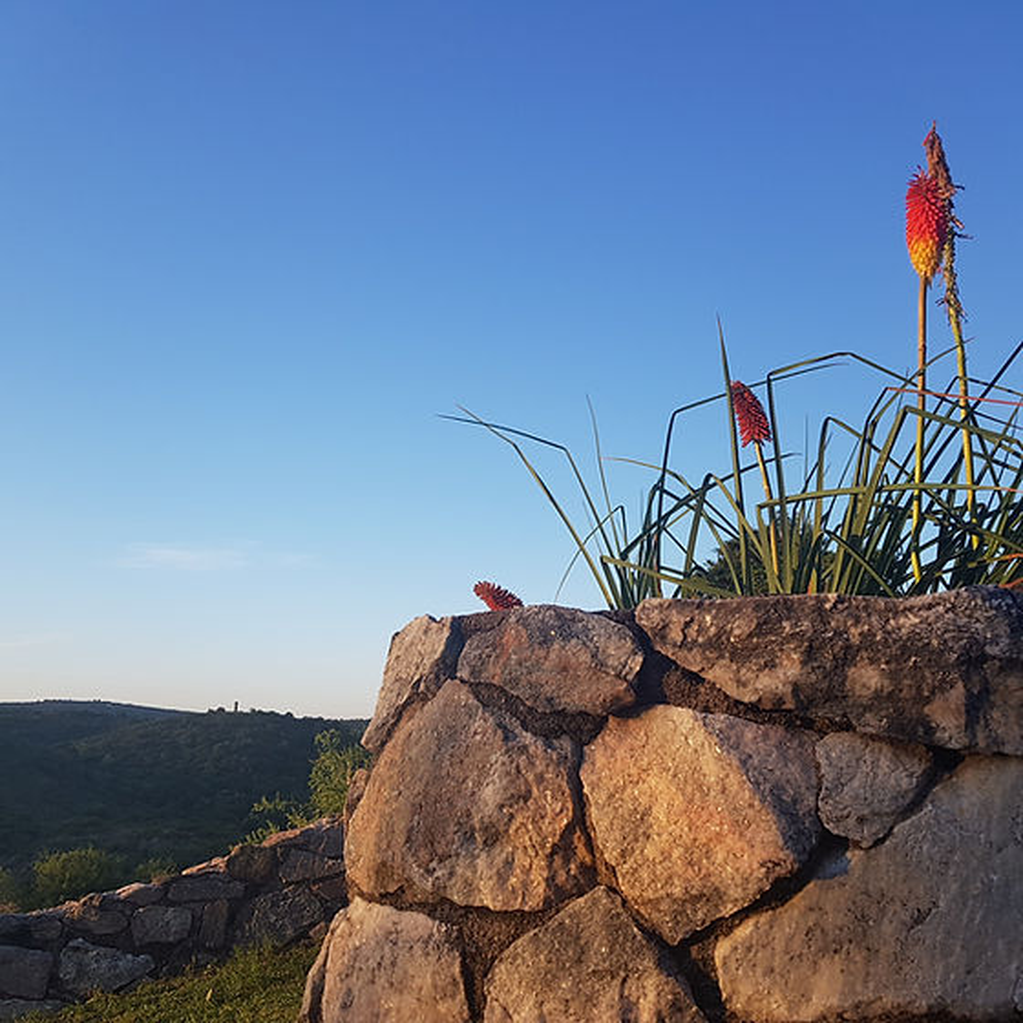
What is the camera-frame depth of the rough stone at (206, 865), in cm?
826.6
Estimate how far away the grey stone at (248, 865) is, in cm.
813.3
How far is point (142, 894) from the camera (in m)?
7.957
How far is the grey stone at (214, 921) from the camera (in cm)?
791.8
